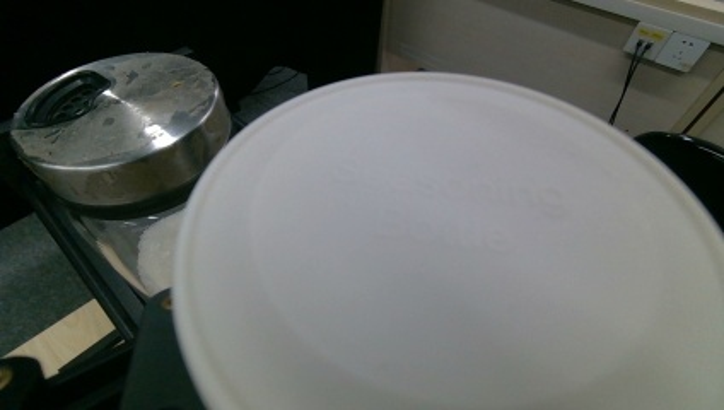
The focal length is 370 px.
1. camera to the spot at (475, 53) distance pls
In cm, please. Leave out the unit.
185.1
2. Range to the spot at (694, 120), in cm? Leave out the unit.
147.8
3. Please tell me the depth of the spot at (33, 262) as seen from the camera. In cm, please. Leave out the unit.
124.3
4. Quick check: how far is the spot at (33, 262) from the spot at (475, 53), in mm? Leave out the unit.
2021
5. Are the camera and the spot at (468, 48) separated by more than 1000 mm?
Yes
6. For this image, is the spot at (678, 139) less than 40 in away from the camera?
Yes
